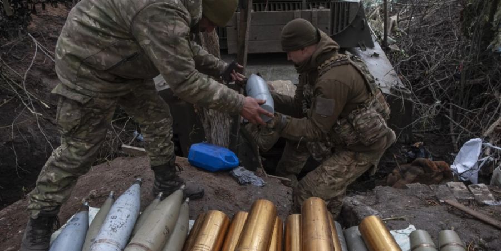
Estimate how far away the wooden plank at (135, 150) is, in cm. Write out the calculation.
Edges: (121, 148), (146, 153)
Real span ≈ 28.0 cm
Span in pixels = √((146 − 121)² + (153 − 148)²) = 25 px
Focal length ≈ 390 px
Distance from the camera = focal length × real span ÷ span in pixels = 390 × 28.0 ÷ 25 = 436.8 cm
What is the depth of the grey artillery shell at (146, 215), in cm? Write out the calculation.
Edges: (162, 193), (132, 231)
Real span ≈ 31.0 cm
Span in pixels = √((162 − 132)² + (231 − 193)²) = 48 px
Distance from the camera = focal length × real span ÷ span in pixels = 390 × 31.0 ÷ 48 = 251.9 cm
